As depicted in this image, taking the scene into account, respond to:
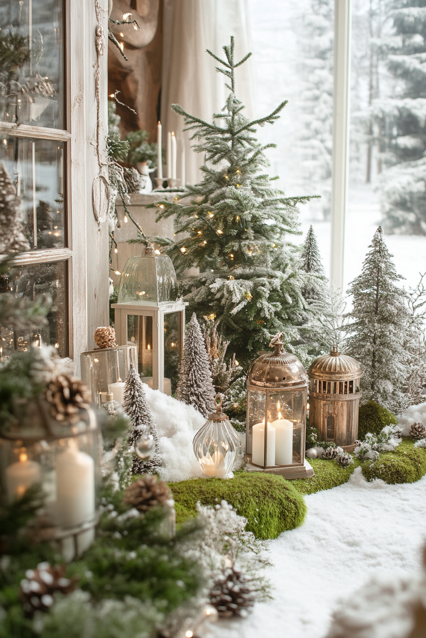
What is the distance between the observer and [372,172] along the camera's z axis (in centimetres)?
327

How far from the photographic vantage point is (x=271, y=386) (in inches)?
70.1

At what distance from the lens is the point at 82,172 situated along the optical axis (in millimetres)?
1830

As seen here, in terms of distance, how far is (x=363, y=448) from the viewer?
202 cm

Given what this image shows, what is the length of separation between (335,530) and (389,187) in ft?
7.35

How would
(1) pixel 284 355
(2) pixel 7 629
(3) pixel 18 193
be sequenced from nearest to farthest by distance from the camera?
(2) pixel 7 629 < (3) pixel 18 193 < (1) pixel 284 355

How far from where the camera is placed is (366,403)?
2.31m

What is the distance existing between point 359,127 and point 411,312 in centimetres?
136

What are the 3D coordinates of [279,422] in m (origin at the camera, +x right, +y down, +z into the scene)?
(0.22, 0.34, 1.81)

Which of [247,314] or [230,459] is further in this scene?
[247,314]

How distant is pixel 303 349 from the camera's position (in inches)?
97.9

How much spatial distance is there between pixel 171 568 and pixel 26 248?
0.81 m

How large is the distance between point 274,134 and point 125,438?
8.66 ft

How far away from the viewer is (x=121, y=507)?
0.97m

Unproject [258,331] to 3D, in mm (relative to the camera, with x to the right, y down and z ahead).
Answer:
(200, 53, 2398)

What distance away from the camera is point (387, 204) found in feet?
10.6

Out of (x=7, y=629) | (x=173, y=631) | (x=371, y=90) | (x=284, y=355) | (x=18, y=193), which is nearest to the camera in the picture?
(x=7, y=629)

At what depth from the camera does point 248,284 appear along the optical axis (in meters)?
2.27

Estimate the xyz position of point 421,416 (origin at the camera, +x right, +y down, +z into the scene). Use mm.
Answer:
(861, 404, 2273)

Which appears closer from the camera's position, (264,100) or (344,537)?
(344,537)

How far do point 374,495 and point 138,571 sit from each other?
118 cm

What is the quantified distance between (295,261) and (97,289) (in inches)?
37.3
